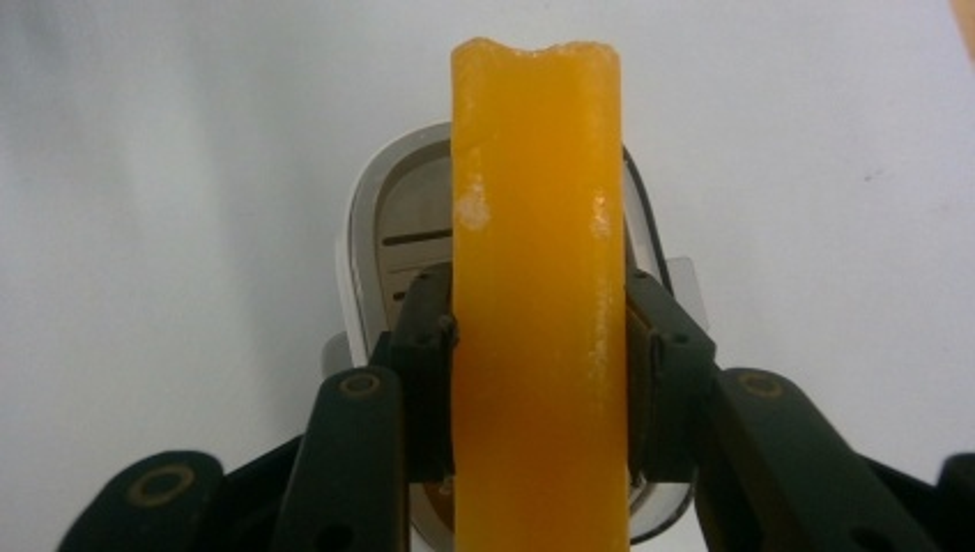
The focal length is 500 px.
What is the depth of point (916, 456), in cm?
18.0
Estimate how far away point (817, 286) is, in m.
0.185
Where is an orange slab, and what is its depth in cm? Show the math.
Position in the image: (541, 208)
Endpoints: (451, 296), (624, 294)
Apparent size = √((624 − 451)² + (296 − 294)²) = 173 px
True size ≈ 2.9 cm
Distance from the camera = focal length × true size ÷ apparent size = 500 × 2.9 ÷ 173 = 8.4 cm
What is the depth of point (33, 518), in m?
0.176
